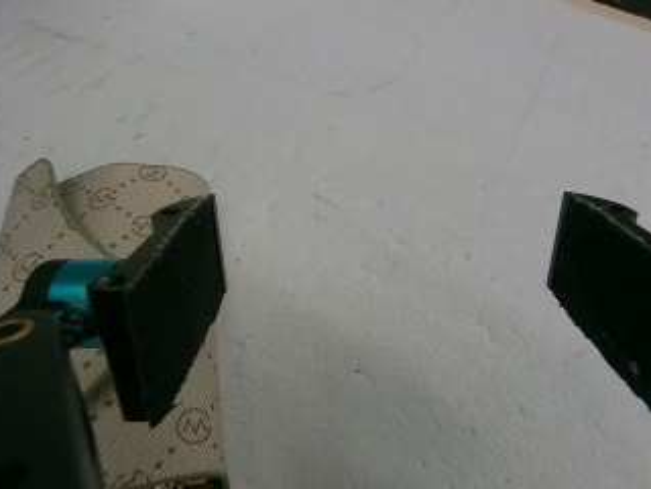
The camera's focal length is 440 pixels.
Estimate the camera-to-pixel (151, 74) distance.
Around 22.3 centimetres
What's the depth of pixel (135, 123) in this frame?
Around 20.1 centimetres
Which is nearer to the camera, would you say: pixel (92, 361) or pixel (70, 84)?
Pixel (92, 361)
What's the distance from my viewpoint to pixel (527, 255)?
Around 17.2 centimetres
